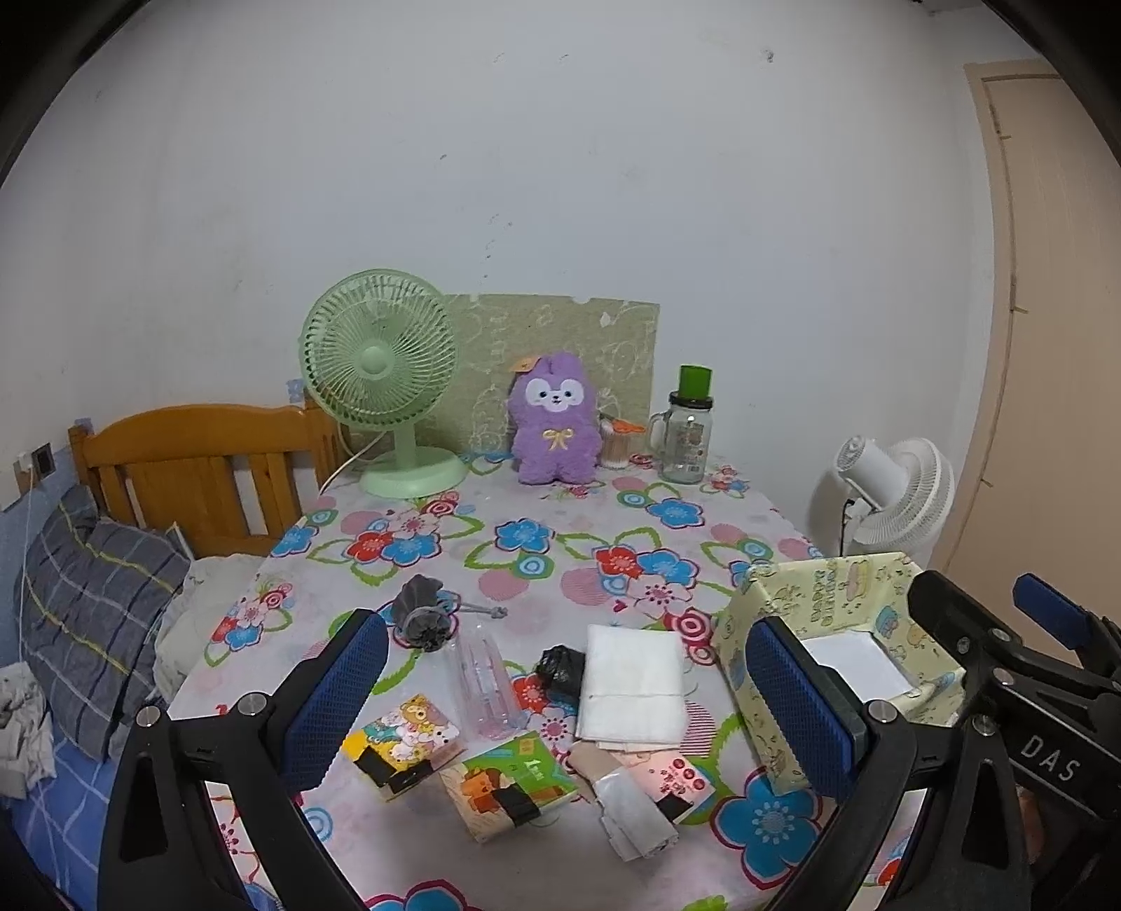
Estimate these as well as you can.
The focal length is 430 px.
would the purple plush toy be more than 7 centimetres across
yes
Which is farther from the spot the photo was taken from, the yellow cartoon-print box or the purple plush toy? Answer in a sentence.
It's the purple plush toy.
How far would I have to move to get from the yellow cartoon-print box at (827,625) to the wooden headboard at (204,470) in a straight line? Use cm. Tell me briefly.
Around 109.1 centimetres, point to point.
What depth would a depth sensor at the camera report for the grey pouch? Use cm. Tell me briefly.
Somewhere near 33.3 centimetres.
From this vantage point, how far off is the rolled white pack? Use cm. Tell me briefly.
Depth: 21.2 centimetres.
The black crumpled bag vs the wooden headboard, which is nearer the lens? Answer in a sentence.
The black crumpled bag is closest.
